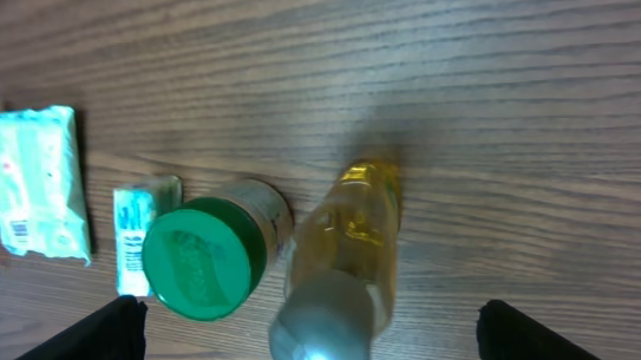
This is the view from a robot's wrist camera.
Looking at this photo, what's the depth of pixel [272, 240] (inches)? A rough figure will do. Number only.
9
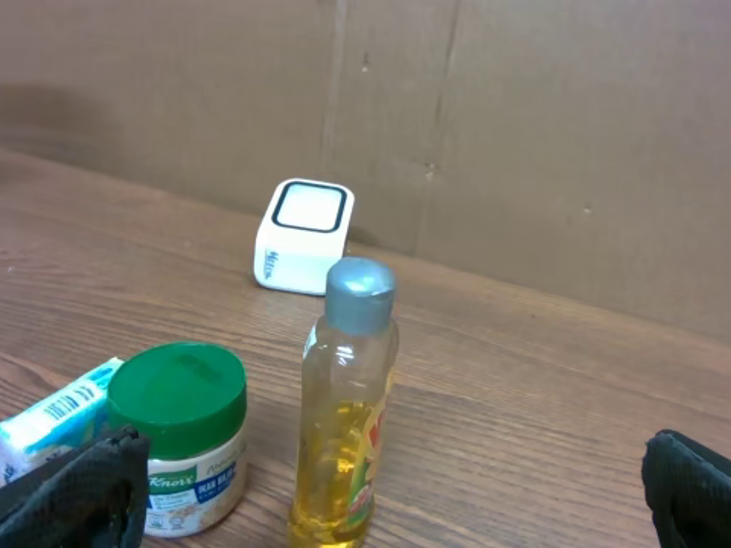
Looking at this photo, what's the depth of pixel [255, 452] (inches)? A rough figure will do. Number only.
13
